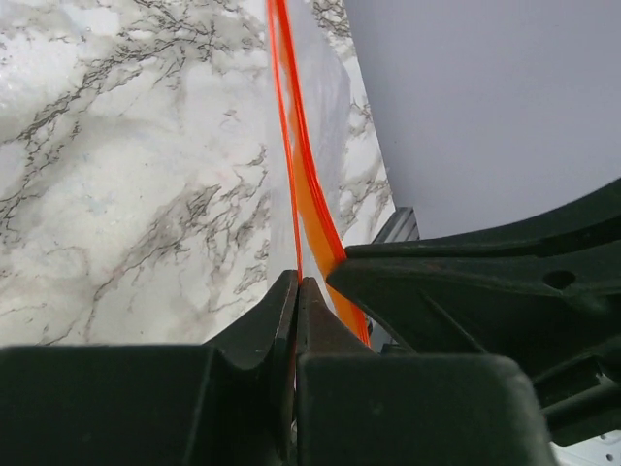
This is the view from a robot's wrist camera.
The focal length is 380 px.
### How far apart are the point at <106, 401> and the point at <81, 276> in real space, point to point, in inches? Digits only.
10.2

### Of the point at <306, 192> and the point at <230, 284>, which sits deeper in the scene?
point at <230, 284>

### Need to know the nearer one: the point at <362, 286> or the point at <106, 401>.
point at <106, 401>

### Give me the range from the camera to the point at <229, 196>. Answer in inches. Digits only.
13.7

### Camera-to-point at <81, 276> range, in inches? Digits only.
9.9

### In this picture, how far from the camera is the point at <179, 266>, in inches? Digits only.
12.2

### What is the distance between the point at <179, 266> and the point at <229, 196>, measured point to point, in inches? Digits only.
3.1

